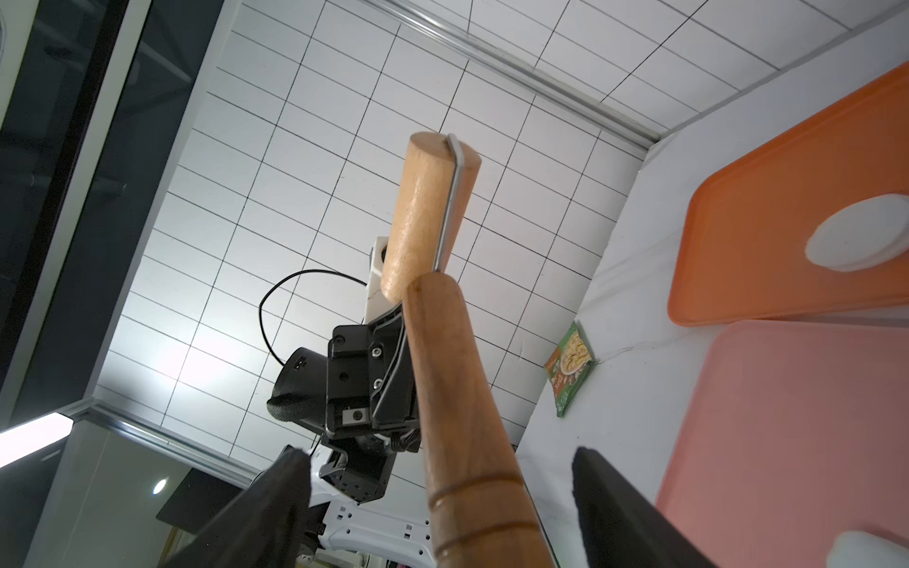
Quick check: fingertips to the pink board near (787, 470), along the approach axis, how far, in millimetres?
114

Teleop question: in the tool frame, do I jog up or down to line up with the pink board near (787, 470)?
down

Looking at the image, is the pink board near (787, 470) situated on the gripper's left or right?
right

